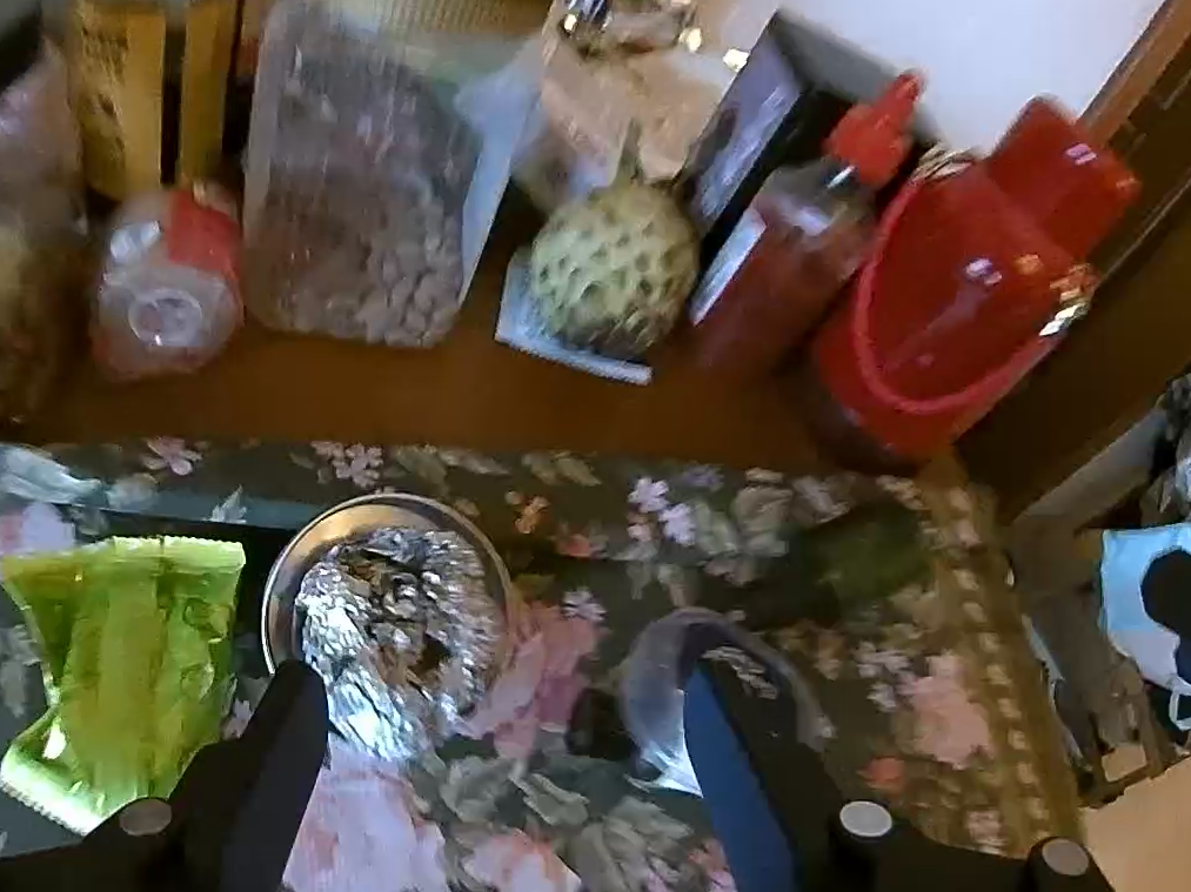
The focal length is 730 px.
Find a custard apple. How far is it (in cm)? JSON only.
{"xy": [609, 279], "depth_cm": 27.9}
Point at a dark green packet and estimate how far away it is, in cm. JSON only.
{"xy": [844, 558], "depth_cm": 26.6}
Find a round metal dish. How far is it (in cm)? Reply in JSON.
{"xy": [321, 536], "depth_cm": 19.0}
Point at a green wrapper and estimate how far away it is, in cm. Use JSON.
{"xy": [128, 664], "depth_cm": 18.1}
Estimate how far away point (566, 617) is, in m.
0.248
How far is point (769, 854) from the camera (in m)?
0.073
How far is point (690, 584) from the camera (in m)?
0.272
